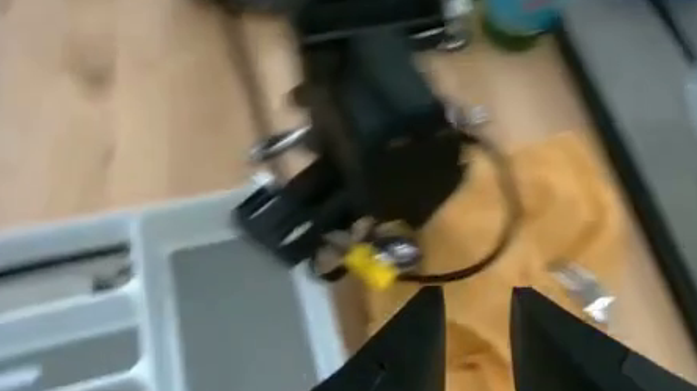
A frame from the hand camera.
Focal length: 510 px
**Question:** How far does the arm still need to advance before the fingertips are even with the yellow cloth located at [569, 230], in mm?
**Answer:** Approx. 348 millimeters.

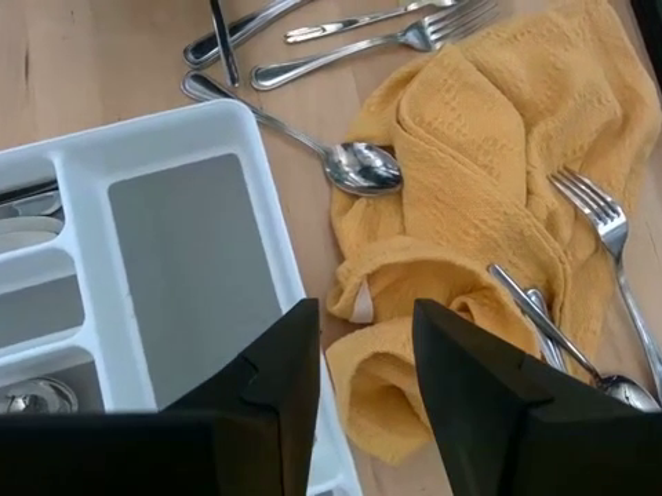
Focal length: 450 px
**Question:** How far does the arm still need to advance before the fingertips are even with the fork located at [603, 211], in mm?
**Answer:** Approx. 205 millimeters.

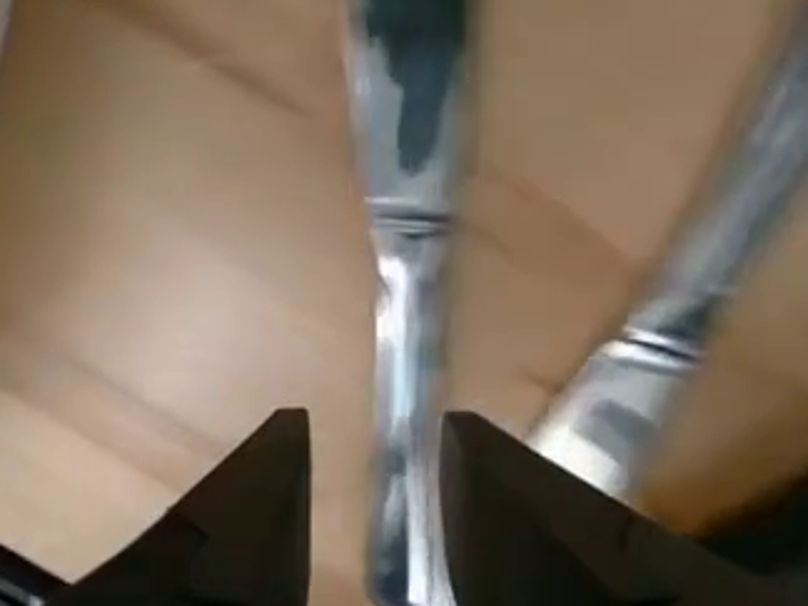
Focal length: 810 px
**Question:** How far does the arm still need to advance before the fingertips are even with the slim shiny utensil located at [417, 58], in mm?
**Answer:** Approx. 39 millimeters.

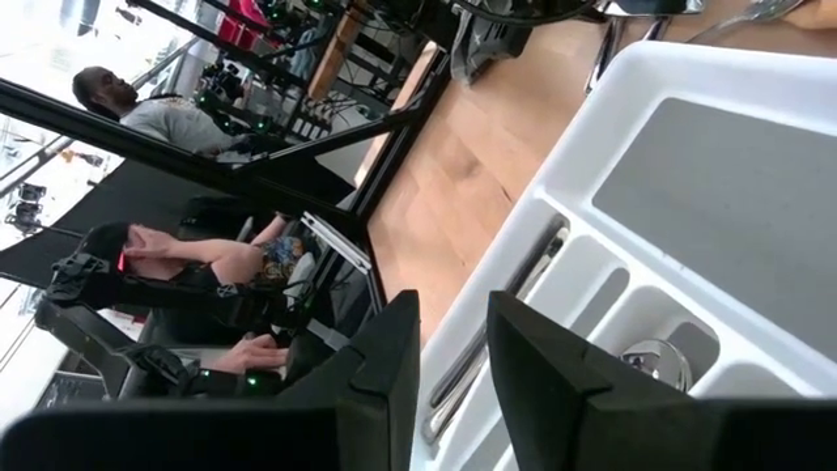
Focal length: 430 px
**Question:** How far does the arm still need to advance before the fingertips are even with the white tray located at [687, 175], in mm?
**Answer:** Approx. 181 millimeters.

